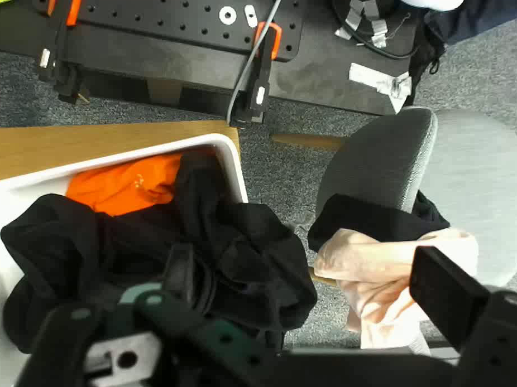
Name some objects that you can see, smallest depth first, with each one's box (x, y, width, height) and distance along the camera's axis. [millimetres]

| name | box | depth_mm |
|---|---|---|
| light pink cloth | [313, 228, 165, 121] | 546 |
| orange cloth | [65, 153, 116, 63] | 590 |

